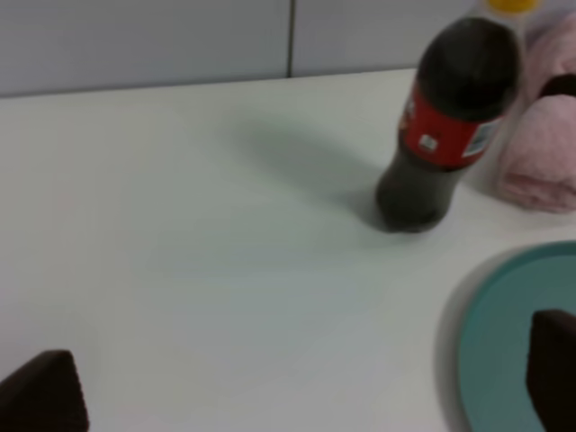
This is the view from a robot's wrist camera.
Prompt: Of the two, the spot at pixel (63, 240) and the spot at pixel (498, 45), which is closest to the camera?
Response: spot at pixel (498, 45)

Prompt: camera to the spot at pixel (298, 337) longer than camera to the spot at pixel (224, 141)?
Response: no

Prompt: What depth would a depth sensor at the camera report for the spot at pixel (154, 314) in centimetres? A rough figure will do. Digits only.
Response: 42

